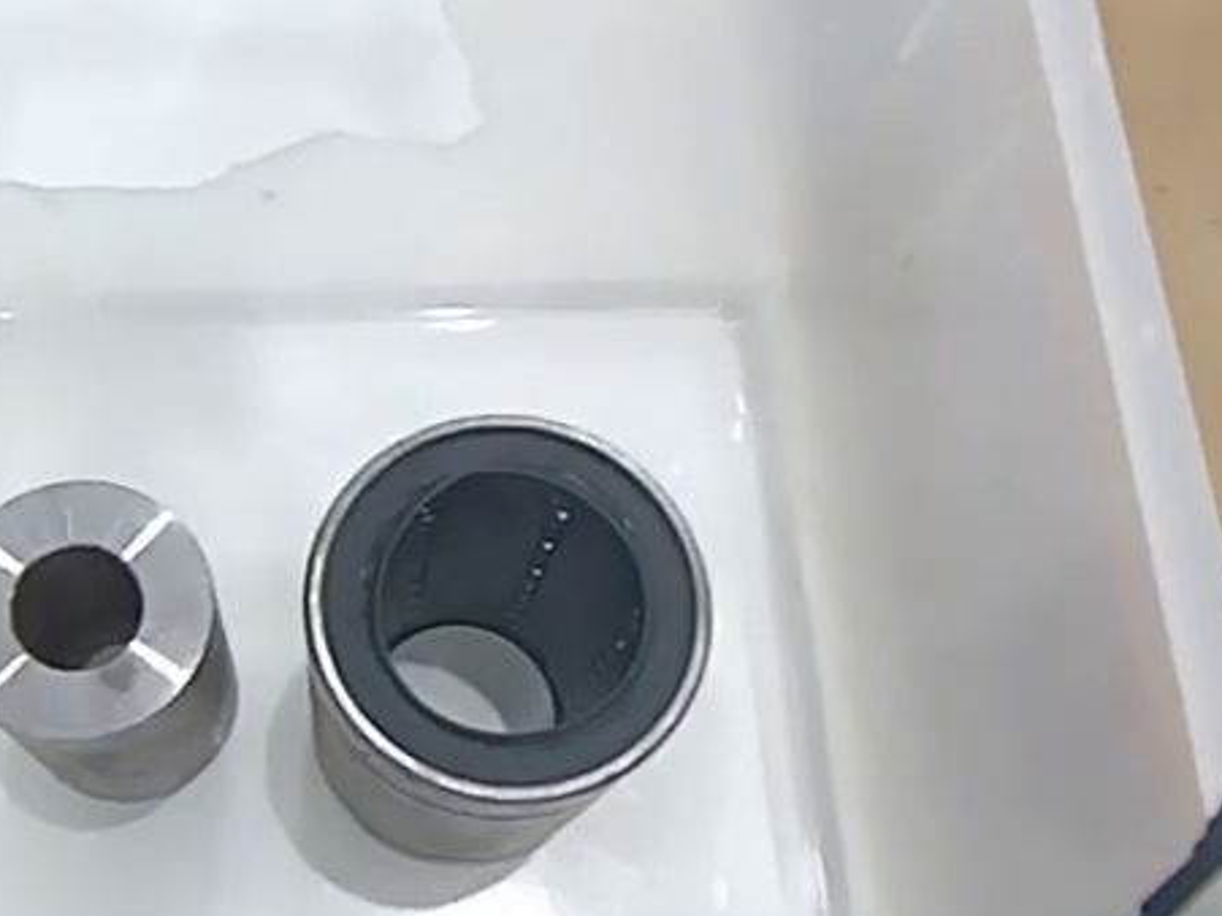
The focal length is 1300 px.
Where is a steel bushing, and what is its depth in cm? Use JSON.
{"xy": [82, 643], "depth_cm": 18.5}
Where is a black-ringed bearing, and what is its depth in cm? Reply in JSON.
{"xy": [502, 643], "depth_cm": 22.4}
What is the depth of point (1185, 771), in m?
0.138
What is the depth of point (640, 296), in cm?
25.3
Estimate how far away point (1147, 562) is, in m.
0.143
